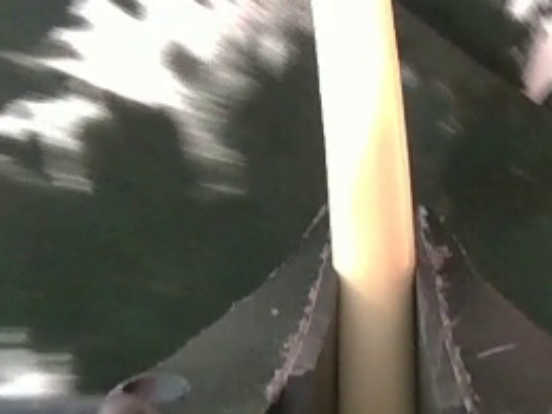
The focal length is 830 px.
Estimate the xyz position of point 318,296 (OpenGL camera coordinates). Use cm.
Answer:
(0.5, -1.1, -10.0)

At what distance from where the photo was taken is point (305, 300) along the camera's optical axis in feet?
0.324

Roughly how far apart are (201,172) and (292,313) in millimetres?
103

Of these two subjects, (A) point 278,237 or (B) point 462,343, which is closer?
(B) point 462,343

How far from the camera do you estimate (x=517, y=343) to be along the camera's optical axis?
0.275ft

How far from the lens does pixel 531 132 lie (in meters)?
0.195

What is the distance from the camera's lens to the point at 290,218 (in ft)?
0.639

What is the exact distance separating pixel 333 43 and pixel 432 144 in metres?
0.087

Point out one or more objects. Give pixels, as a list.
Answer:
- hanger [343,11]

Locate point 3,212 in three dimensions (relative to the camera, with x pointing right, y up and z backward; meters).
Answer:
(-0.060, -0.001, -0.189)

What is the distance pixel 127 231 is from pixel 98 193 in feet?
0.036

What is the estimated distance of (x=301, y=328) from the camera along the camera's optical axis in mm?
90

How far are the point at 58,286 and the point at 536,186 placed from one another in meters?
0.115

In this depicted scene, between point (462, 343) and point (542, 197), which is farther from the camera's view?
point (542, 197)

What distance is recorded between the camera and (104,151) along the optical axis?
0.192m

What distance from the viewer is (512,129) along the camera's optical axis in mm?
195

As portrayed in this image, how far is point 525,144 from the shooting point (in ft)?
0.640
